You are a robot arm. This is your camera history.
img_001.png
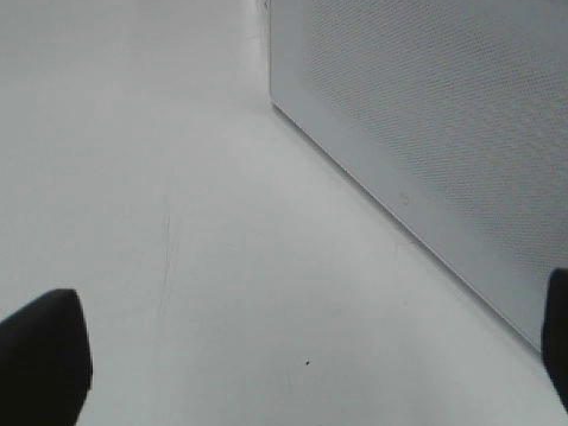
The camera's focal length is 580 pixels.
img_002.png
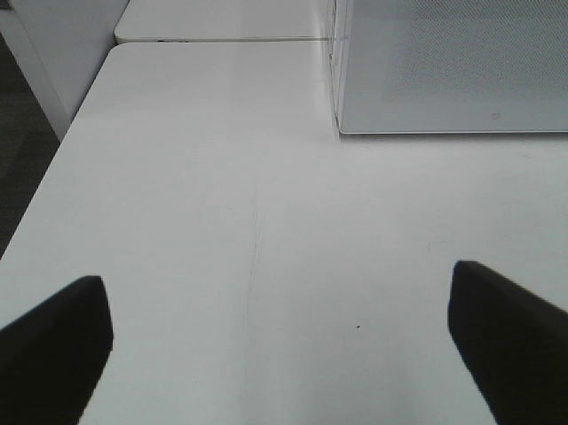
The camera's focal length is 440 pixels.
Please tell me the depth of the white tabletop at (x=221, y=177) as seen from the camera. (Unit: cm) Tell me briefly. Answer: It's roughly 51.5 centimeters from the lens.
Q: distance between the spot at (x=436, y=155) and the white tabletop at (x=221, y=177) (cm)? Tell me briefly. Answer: The distance is about 25.7 centimeters.
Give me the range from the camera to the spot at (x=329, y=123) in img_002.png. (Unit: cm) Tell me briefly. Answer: The spot at (x=329, y=123) in img_002.png sits about 57.4 centimeters away.
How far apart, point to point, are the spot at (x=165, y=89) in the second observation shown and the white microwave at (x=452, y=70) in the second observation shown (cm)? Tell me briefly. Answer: Around 38.9 centimeters.
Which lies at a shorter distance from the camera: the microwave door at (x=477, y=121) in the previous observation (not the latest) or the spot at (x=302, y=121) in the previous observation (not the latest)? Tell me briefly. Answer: The microwave door at (x=477, y=121) in the previous observation (not the latest) is in front.
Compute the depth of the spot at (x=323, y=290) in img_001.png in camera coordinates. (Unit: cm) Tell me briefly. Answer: The camera is 42.8 centimeters from the spot at (x=323, y=290) in img_001.png.
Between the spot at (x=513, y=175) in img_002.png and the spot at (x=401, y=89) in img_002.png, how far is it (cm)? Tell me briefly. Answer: About 16.2 centimeters apart.
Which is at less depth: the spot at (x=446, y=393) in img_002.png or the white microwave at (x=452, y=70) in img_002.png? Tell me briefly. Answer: Should be the spot at (x=446, y=393) in img_002.png.
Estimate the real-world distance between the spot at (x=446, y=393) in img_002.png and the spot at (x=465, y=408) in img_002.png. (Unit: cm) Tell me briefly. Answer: Just about 1.6 centimeters.
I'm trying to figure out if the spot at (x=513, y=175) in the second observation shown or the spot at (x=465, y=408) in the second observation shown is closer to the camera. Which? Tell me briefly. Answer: The spot at (x=465, y=408) in the second observation shown is closer to the camera.
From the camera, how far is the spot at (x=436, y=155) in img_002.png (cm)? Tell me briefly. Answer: Roughly 52.7 centimeters.
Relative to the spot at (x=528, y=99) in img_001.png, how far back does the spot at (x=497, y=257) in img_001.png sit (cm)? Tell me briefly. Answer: 8.6 centimeters behind.
